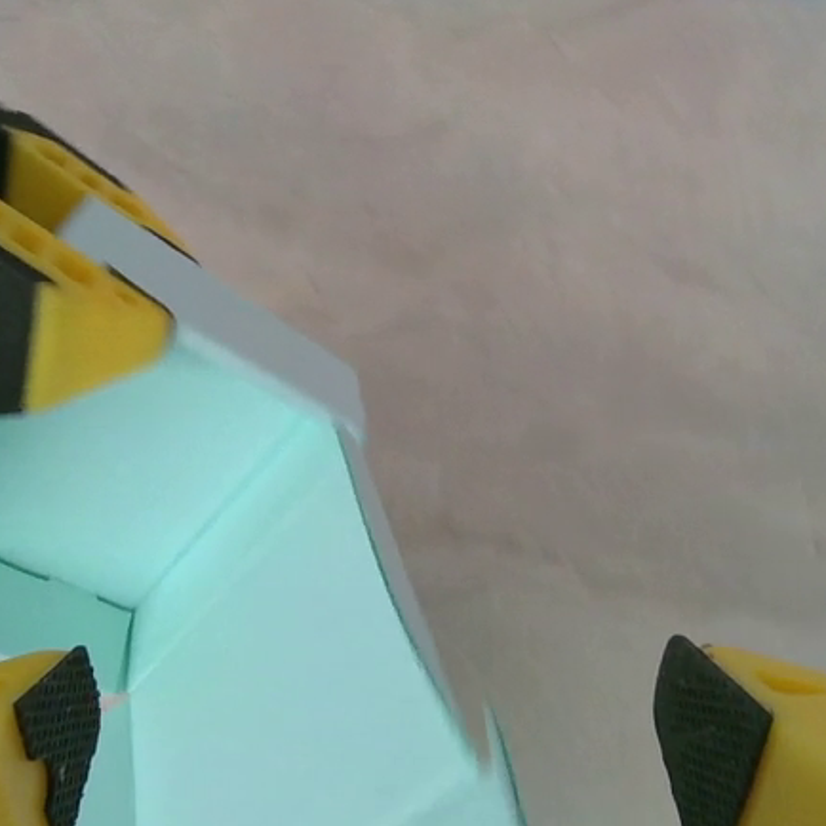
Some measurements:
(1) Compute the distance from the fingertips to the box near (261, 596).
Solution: The box near (261, 596) lies roughly 15 cm from the fingertips.
